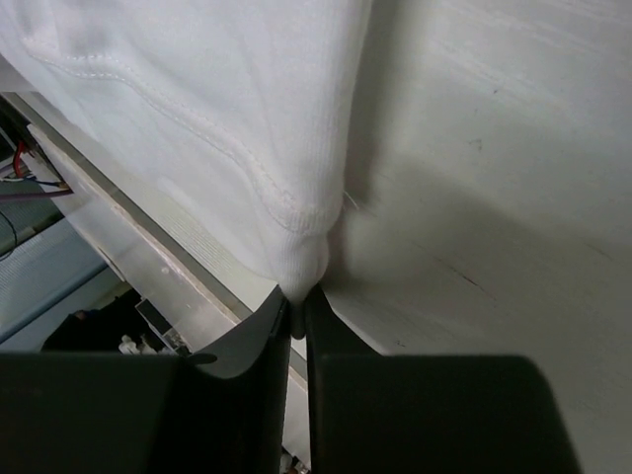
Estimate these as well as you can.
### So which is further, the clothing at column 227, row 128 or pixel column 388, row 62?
the clothing at column 227, row 128

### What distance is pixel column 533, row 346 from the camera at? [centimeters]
It's about 8.5 centimeters away.

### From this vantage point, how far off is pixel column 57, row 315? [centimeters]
About 413.4 centimeters.

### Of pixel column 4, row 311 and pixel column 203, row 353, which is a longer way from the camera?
pixel column 4, row 311

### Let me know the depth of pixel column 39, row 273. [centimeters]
Around 401.6 centimeters.

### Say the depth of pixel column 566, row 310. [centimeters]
7.2 centimeters from the camera.

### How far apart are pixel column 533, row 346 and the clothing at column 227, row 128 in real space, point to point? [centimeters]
10.0 centimeters

